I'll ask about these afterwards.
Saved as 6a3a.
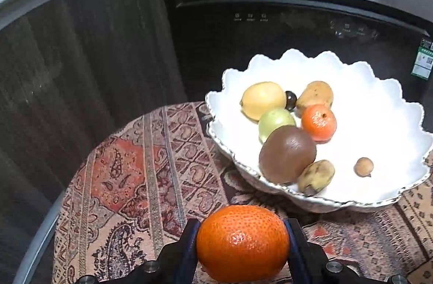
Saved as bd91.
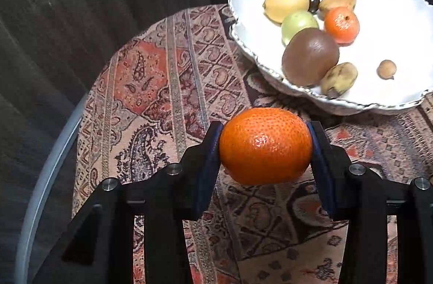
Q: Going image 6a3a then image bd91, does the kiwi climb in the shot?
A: yes
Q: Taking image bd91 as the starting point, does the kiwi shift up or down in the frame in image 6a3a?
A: down
